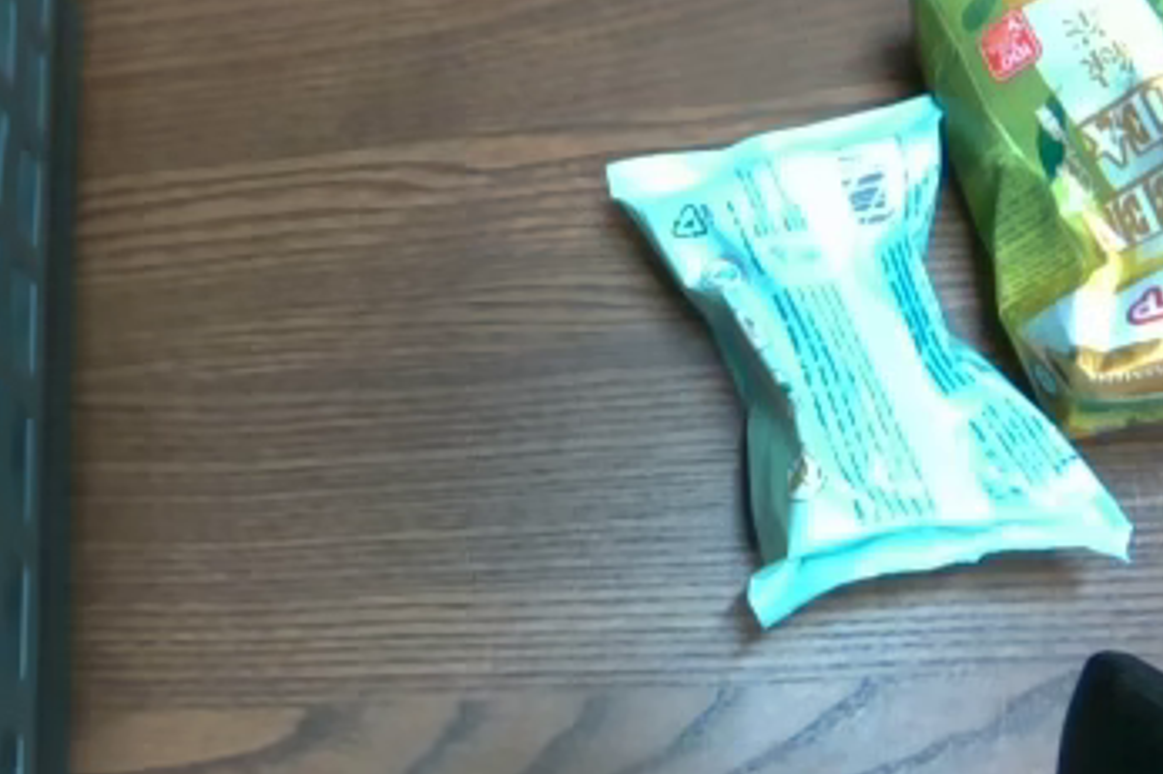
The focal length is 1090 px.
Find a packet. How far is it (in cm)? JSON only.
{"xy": [916, 474], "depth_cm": 23.5}
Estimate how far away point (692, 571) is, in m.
0.27
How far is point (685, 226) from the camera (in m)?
0.28
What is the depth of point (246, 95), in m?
0.35
